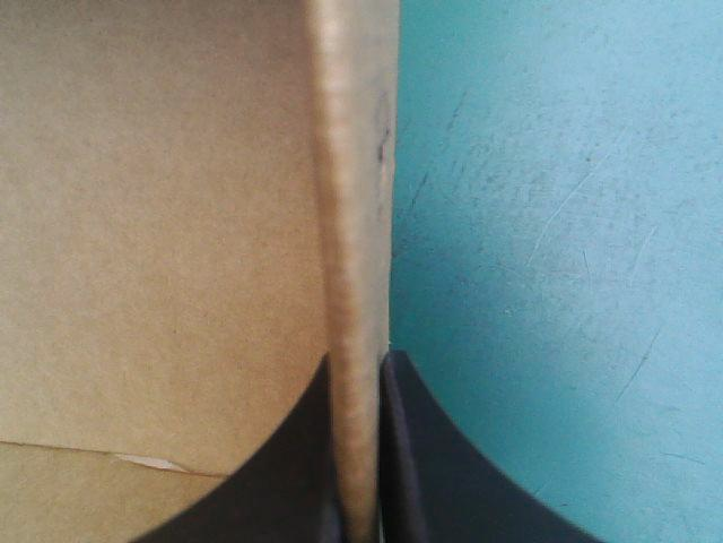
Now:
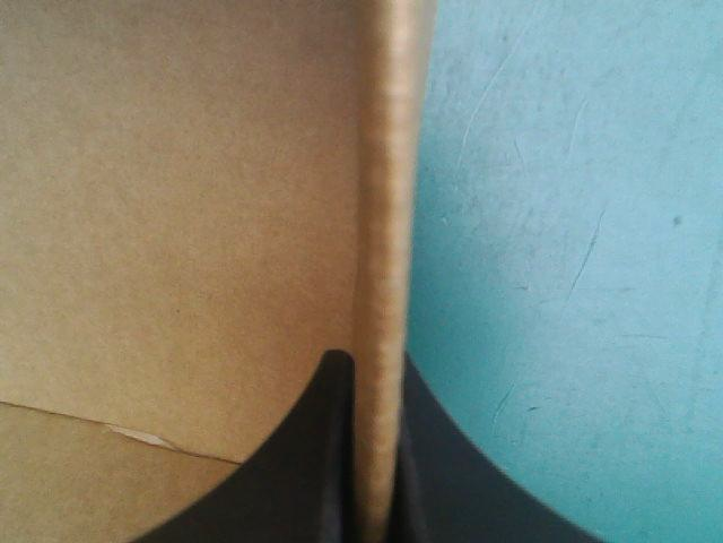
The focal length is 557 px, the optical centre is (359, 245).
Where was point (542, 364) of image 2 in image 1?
[579, 465]
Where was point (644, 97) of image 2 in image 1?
[710, 232]
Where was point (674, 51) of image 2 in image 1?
out of view
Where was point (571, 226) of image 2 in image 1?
[624, 339]
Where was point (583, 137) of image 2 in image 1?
[646, 259]
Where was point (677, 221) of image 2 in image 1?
out of view
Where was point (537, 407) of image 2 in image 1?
[568, 505]
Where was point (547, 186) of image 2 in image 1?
[606, 298]
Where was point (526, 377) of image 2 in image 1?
[562, 474]
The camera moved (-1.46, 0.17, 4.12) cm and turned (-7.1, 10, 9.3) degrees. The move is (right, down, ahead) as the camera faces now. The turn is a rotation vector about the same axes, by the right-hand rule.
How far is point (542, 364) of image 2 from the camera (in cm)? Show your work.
Same point in image 1: (579, 465)
Lens distortion: small
Without the rotation = (579, 465) rotated by (7.1, -10, -9.3) degrees = (491, 352)
Disparity in x = 491 - 542 = -51 px
Pixels from centre = 491 - 359 = 132 px
Depth = (focal length * move right - pixels from centre * move ahead) / disparity = (557 * (-1.46) - 132 * 4.12) / (-51) = (-813.22 - 543.84) / (-51) = -1357.06 / (-51) = 26.6 cm
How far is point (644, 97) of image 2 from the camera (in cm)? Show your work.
Same point in image 1: (710, 232)
Lens distortion: small
Without the rotation = (710, 232) rotated by (7.1, -10, -9.3) degrees = (580, 121)
Disparity in x = 580 - 644 = -64 px
Pixels from centre = 580 - 359 = 221 px
Depth = (focal length * move right - pixels from centre * move ahead) / disparity = (557 * (-1.46) - 221 * 4.12) / (-64) = (-813.22 - 910.52) / (-64) = -1723.74 / (-64) = 26.9 cm
